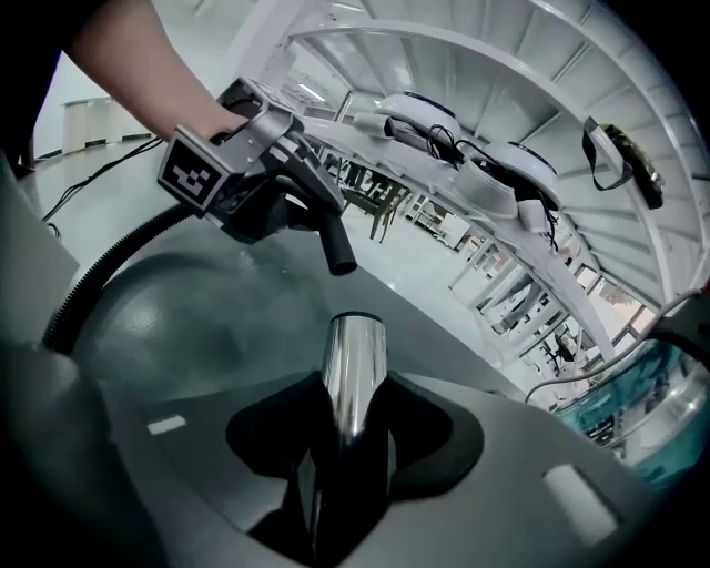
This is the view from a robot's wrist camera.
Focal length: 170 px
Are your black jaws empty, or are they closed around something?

They are closed around a shiny metallic tapered object.

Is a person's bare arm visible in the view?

Yes, at the upper left.

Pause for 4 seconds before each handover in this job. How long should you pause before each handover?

4 seconds

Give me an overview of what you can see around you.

You are in a bright indoor room with a pale floor, white curved-looking structures and furniture in the background. A person's arm reaches in from the upper left with a dark device carrying a square black-and-white marker. A shiny silver piece stands between black jaws in the foreground.

Please tell me the depth of the point at (455, 311) as seen from the camera. Tell me briefly.

About 88.0 centimetres.

How far does the camera sit from the chrome wand at pixel (353, 367)? Tell me briefly.

Estimated at 9.4 centimetres.

